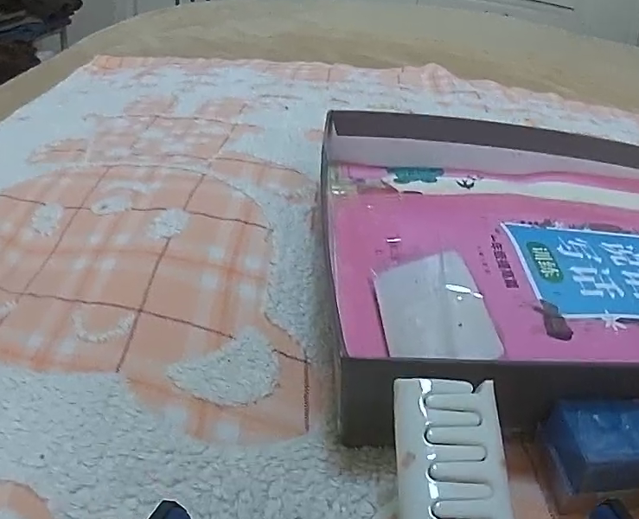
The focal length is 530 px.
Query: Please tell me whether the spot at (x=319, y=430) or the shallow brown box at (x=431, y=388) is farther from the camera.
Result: The spot at (x=319, y=430) is farther.
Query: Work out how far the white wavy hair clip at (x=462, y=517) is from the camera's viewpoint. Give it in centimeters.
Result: 10.3 cm from the camera.
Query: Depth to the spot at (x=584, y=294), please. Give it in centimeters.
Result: I'd estimate 23.6 cm.
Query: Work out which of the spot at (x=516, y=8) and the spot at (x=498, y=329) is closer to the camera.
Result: Should be the spot at (x=498, y=329).
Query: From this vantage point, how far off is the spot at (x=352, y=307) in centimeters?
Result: Around 22.3 cm.
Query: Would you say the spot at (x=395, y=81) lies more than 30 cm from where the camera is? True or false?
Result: True
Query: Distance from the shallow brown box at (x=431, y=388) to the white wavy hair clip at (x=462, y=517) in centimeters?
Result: Roughly 3.6 cm.
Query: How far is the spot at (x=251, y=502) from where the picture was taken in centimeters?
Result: Somewhere near 14.2 cm.
